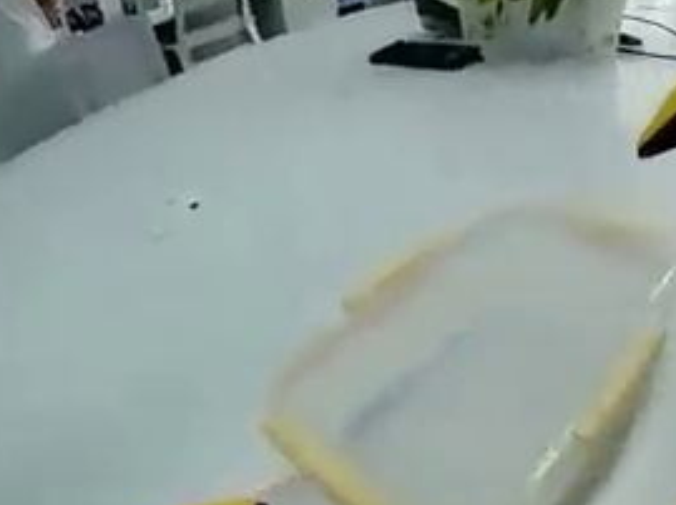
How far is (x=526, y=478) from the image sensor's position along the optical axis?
208 millimetres

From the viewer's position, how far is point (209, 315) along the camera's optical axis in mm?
351

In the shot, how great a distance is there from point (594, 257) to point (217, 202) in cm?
33.1

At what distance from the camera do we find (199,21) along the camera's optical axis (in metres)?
2.870

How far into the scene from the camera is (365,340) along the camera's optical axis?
30.3cm

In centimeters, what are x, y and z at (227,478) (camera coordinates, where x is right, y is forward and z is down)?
(-6.0, 24.4, 10.9)

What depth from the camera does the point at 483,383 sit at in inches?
10.20

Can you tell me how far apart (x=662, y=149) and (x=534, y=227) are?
0.144m

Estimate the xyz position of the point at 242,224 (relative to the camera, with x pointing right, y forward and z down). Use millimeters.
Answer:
(-81, 443, -23)

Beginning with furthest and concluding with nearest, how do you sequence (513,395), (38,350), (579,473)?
(38,350), (513,395), (579,473)

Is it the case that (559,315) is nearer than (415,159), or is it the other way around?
(559,315)

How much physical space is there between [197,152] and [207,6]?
267.9 cm

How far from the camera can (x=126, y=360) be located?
1.087ft

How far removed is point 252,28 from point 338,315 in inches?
121.72

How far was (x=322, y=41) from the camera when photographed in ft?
3.244

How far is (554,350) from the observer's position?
0.265 m

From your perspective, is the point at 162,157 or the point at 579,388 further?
the point at 162,157

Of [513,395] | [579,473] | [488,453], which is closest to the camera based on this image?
[579,473]

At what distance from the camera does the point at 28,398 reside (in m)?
0.320

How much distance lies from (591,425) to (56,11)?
8.932 feet

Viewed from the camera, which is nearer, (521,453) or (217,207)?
(521,453)

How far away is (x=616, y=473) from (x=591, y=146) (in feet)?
1.123

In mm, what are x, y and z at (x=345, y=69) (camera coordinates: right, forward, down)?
(2, 782, -278)
